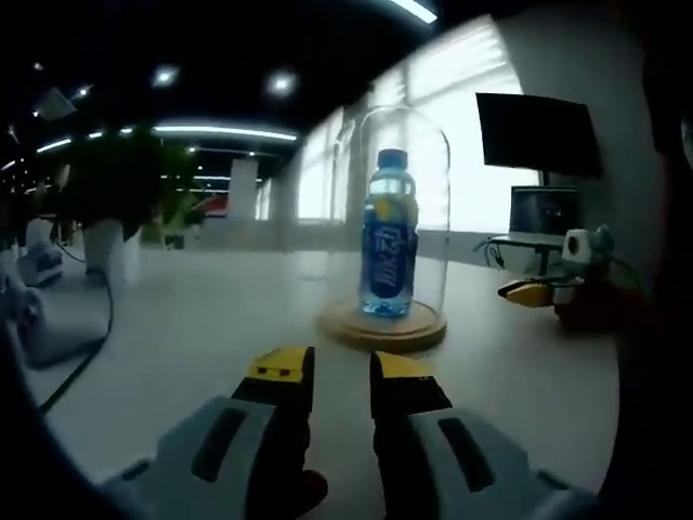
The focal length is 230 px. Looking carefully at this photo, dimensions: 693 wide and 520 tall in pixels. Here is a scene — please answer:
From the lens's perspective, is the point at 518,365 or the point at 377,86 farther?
the point at 377,86

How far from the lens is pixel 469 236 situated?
1345 mm

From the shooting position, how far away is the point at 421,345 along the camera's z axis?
0.22 metres

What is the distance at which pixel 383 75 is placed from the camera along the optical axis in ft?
7.35

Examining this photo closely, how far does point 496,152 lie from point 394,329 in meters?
0.96

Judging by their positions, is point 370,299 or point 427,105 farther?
point 427,105

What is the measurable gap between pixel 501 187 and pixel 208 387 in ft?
5.18

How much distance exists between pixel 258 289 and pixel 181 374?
0.952 ft

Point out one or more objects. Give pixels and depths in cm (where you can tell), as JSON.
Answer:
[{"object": "dark monitor", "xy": [540, 132]}, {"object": "white table", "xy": [195, 314], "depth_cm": 25.2}, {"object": "cable", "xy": [93, 353]}, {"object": "clear glass dome cover", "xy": [403, 141]}, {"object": "potted plant", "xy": [114, 185]}, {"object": "blue Mizone bottle", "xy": [390, 247], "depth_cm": 26.3}]

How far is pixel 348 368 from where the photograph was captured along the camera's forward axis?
0.595 feet

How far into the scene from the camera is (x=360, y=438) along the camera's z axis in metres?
0.10

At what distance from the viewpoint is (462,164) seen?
145.5 cm

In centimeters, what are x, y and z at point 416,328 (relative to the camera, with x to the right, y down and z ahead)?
(7.2, 8.5, 23.9)

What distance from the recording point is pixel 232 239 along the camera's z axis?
1.05 metres

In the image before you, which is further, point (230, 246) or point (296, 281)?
point (230, 246)

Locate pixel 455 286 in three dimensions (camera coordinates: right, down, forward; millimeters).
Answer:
(255, 84, 517)

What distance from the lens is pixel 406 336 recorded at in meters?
0.22

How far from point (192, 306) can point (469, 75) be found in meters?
2.16
